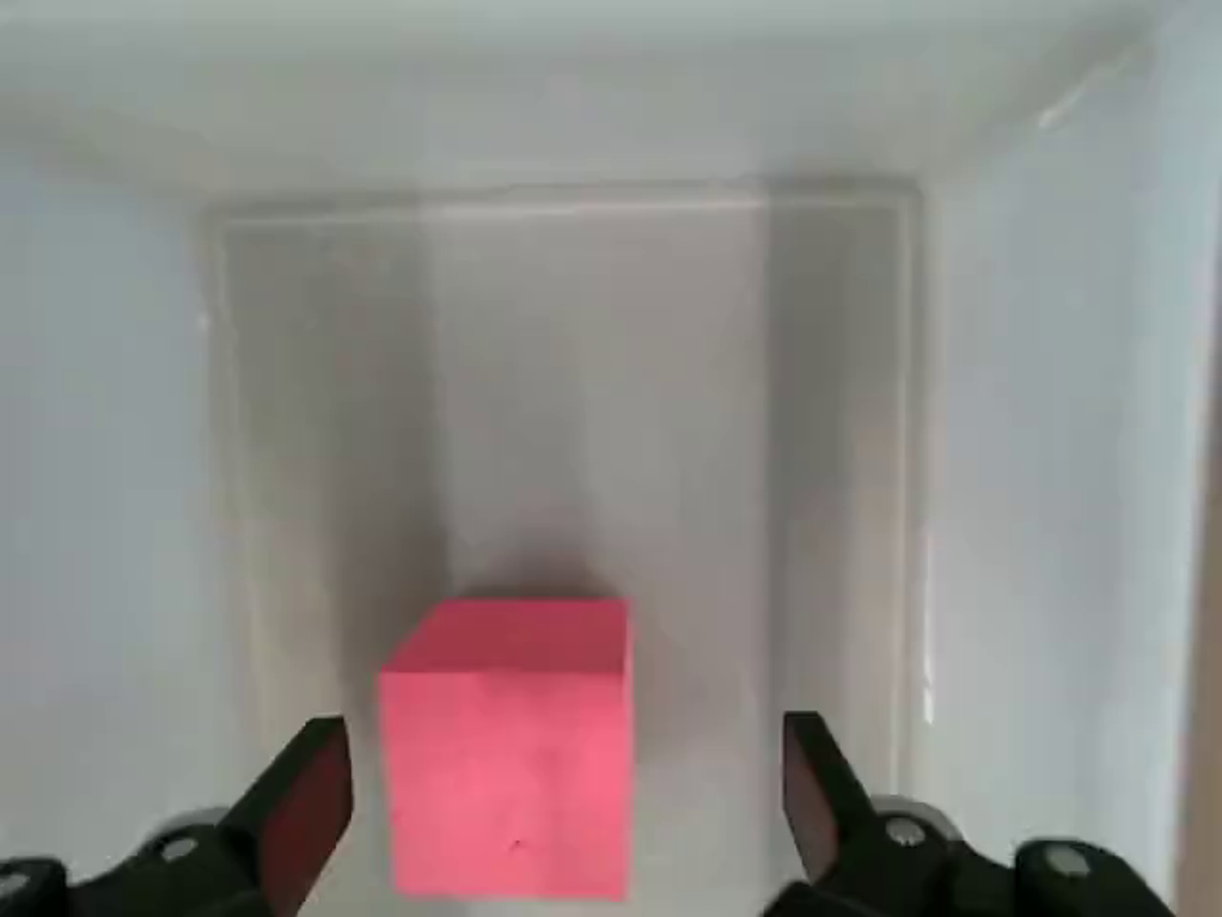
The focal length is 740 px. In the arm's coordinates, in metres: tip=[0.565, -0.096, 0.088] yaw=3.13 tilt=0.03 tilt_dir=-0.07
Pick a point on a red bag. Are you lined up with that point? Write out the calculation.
Red bag: at (510, 742)
Where the gripper would land: (578, 692)
Error right in the image ≈ -0.016 m
Error up in the image ≈ -0.012 m
Image right, in the arm's axes = (cos(yaw), sin(yaw)) = (cos(3.13), sin(3.13)) = (-1.000, 0.012)
Image up, in the arm's axes = (-sin(yaw), cos(yaw)) = (-0.012, -1.000)
Move = error right × image right + error up × image up = -0.016 × (-1.000, 0.012) + (-0.012) × (-0.012, -1.000) = (0.016, 0.012) m
Goal = tip + move = (0.565, -0.096) + (0.016, 0.012) = (0.581, -0.084) m
Distance to move = √(0.016² + 0.012²) = 0.02000 m
Lined up (within 0.02 m)? 0.02000 ≥ 0.02, so no
